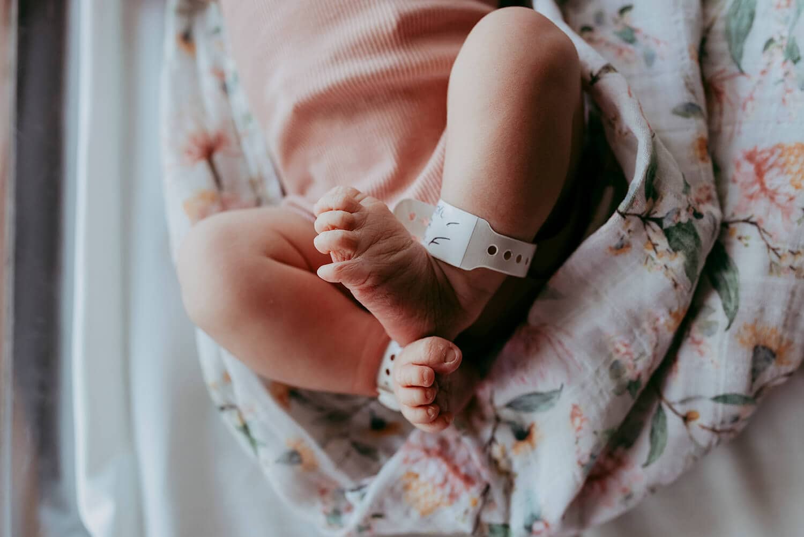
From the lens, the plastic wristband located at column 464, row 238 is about 35.5 centimeters away.
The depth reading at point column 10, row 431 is 47.5 centimeters.
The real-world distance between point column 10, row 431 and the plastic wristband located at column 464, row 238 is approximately 26.9 centimeters.
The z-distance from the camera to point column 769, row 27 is 39.5 centimeters.
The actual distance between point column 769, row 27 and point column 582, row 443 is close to 19.2 centimeters.
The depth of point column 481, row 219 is 35.4 centimeters.
